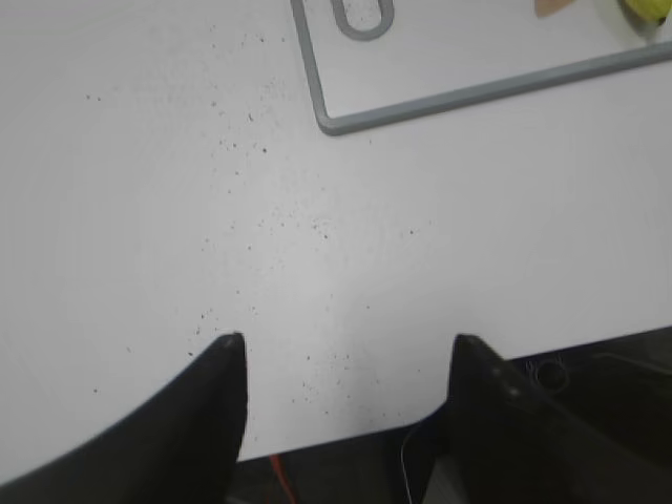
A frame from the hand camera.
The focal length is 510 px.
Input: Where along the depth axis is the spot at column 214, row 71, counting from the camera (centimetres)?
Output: 36.5cm
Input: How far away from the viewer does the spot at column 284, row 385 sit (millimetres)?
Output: 322mm
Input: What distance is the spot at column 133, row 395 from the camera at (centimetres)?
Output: 32.8cm
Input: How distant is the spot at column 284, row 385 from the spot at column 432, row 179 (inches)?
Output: 6.4in
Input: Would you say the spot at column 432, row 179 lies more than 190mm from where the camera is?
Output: yep
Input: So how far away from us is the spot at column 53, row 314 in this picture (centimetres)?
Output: 34.3cm
